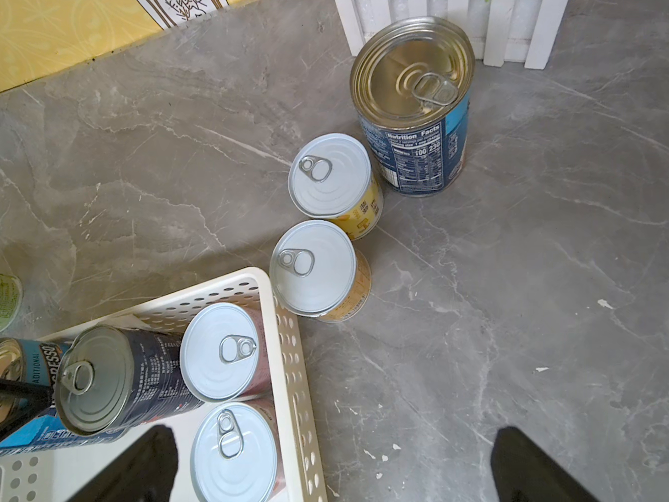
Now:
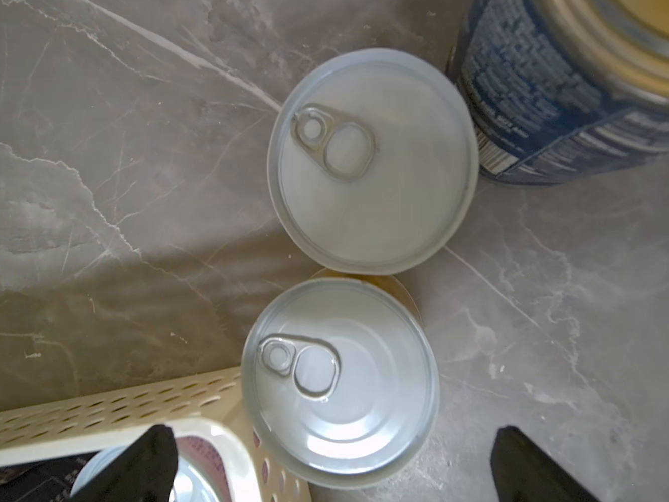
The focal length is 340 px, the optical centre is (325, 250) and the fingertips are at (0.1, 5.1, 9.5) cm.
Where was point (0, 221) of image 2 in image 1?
[155, 236]
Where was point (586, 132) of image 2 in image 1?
[393, 147]
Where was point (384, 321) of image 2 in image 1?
[333, 238]
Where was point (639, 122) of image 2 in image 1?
[393, 137]
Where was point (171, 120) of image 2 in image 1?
[249, 181]
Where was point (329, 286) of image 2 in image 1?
[310, 224]
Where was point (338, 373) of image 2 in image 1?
[313, 264]
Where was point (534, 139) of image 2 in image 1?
[390, 158]
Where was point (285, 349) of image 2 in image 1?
[290, 255]
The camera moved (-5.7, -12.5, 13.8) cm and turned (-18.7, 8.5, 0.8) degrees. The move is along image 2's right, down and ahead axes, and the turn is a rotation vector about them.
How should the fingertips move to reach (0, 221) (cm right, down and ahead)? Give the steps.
Same point in image 1: (155, 236)
Lens distortion: small
Without the rotation = (155, 236) rotated by (18.7, -8.5, -0.8) degrees = (69, 115)
Shift in y = 115 - 221 = -106 px
Pixels from centre = 115 - 250 = -135 px
Depth = (focal length * move down - pixels from centre * move ahead) / shift = (340 * (-12.5) - (-135) * 13.8) / (-106) = (-4250 - (-1863)) / (-106) = -2387 / (-106) = 22.5 cm
Right of the camera: about -21.6 cm
Down from the camera: about -1.8 cm
From the fingertips = (right, down, depth) - fingertips = (-21.6, -1.8, 22.5) - (0.1, 5.1, 9.5) = (-21.7, -6.9, 13.0) cm
If I closed now, would that point be between the fingertips? no
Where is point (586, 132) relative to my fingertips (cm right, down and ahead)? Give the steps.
Same point in image 1: (393, 147)
Lens distortion: small
Without the rotation = (393, 147) rotated by (18.7, -8.5, -0.8) degrees = (346, 10)
Shift in x = 346 - 586 = -240 px
Pixels from centre = 346 - 325 = 21 px
Depth = (focal length * move right - pixels from centre * move ahead) / shift = (340 * (-5.7) - 21 * 13.8) / (-240) = (-1938 - 289.8) / (-240) = -2227.8 / (-240) = 9.3 cm
Right of the camera: about 7.1 cm
Down from the camera: about -3.0 cm
From the fingertips = (right, down, depth) - fingertips = (7.1, -3.0, 9.3) - (0.1, 5.1, 9.5) = (7.0, -8.1, -0.2) cm
If I closed now, would that point be between the fingertips? no
